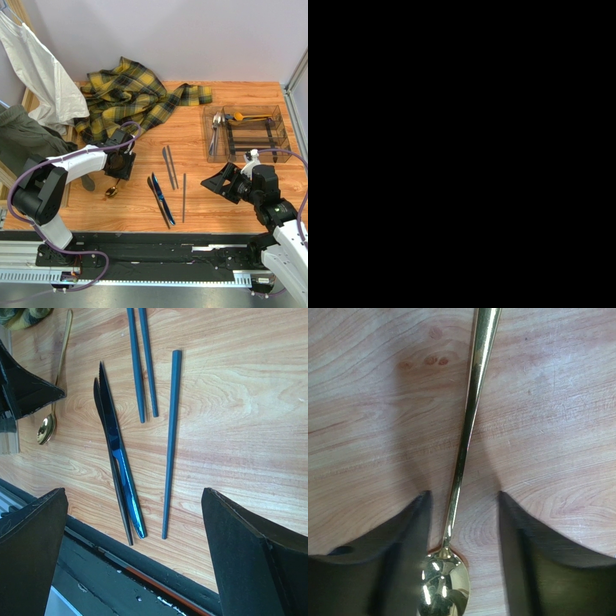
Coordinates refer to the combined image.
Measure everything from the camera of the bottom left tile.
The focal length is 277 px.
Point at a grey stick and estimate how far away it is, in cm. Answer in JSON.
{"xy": [171, 437], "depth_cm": 26.7}
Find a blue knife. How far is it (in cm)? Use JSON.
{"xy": [121, 456], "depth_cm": 32.5}
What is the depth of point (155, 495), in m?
0.298
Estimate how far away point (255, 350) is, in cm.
20.3
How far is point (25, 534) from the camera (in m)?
0.095
